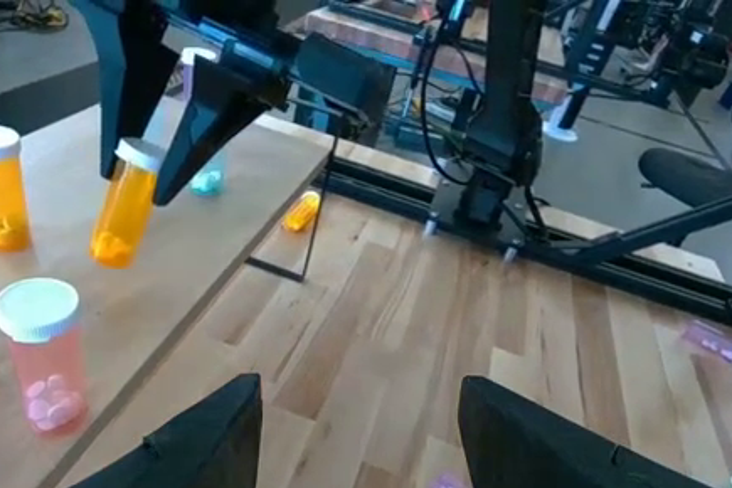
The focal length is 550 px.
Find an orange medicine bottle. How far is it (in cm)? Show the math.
Pixel: (127, 211)
Edges: (109, 267), (145, 142)
Size in the image = √((145 - 109)² + (267 - 142)²) = 130 px
Actual size ≈ 6.9 cm
Distance = focal length × actual size / size in the image = 550 × 6.9 / 130 = 29.2 cm
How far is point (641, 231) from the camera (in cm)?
65.1
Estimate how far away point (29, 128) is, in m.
2.351
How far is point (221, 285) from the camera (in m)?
0.321
